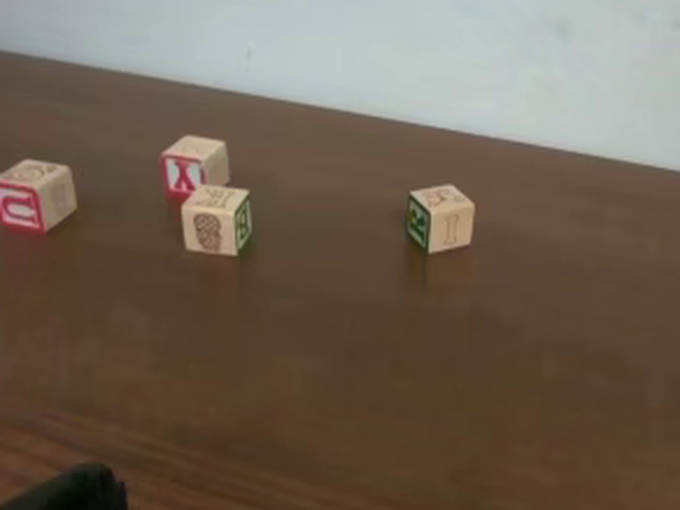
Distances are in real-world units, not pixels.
distance from the spot at (12, 408) to the spot at (108, 66) is roughly 45.9 centimetres
In camera coordinates, the spot at (12, 408) has a depth of 36.4 centimetres.
The estimated depth of the spot at (452, 490) from the camera is 31.6 centimetres.
The spot at (452, 490) and the spot at (490, 19) sit about 39.9 centimetres from each other.
The distance from the camera to the spot at (490, 19) comes out to 58.5 centimetres.
